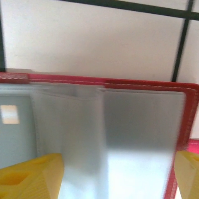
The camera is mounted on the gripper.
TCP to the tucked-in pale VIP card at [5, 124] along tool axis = 0.4 inches
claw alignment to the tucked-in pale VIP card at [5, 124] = 2.6 inches to the left, 0.7 inches up
